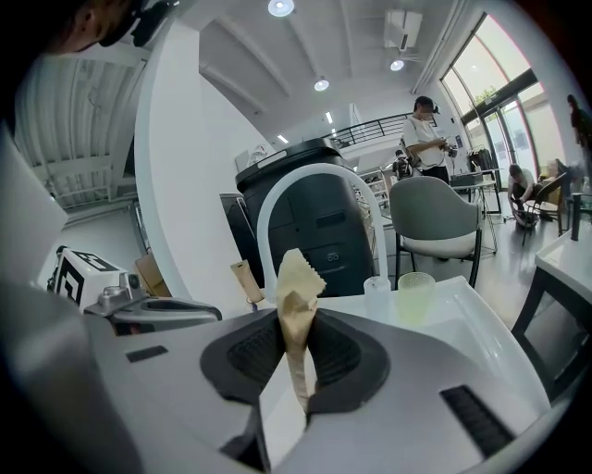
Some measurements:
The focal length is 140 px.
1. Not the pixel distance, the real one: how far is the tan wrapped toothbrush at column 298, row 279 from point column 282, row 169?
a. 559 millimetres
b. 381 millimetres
a. 559 millimetres
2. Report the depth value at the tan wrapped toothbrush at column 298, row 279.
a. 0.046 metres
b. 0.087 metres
b. 0.087 metres
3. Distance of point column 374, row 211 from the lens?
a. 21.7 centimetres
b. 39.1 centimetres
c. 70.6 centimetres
a. 21.7 centimetres
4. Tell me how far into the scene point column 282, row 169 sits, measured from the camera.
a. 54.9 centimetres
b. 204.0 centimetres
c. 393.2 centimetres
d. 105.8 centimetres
a. 54.9 centimetres
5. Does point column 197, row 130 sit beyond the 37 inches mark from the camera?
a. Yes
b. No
b. No
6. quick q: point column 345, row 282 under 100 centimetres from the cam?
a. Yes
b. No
a. Yes
